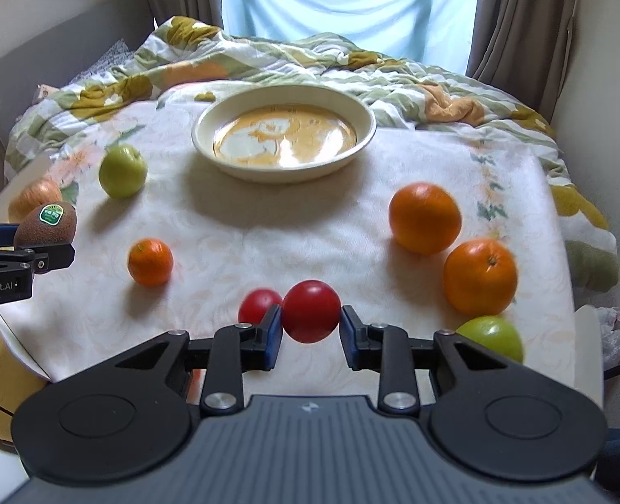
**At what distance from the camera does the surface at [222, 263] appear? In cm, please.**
Roughly 23 centimeters from the viewpoint.

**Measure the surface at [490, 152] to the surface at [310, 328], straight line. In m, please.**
Best guess: 0.34 meters.

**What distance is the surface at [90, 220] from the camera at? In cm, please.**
Around 26 centimeters.

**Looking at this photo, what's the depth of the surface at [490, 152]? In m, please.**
Looks like 0.33 meters.

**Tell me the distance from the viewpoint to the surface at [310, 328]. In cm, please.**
Around 13 centimeters.

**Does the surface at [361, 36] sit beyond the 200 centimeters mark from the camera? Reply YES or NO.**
NO

